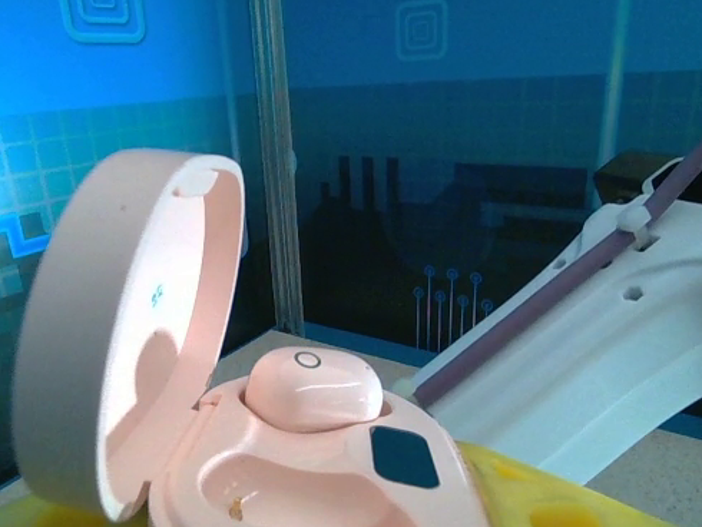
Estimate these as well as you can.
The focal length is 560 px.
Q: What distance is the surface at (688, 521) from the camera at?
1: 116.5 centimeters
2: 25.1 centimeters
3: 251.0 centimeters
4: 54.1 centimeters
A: 4
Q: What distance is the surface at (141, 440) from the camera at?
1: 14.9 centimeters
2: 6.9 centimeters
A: 2
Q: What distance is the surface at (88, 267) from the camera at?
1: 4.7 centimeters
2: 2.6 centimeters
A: 1
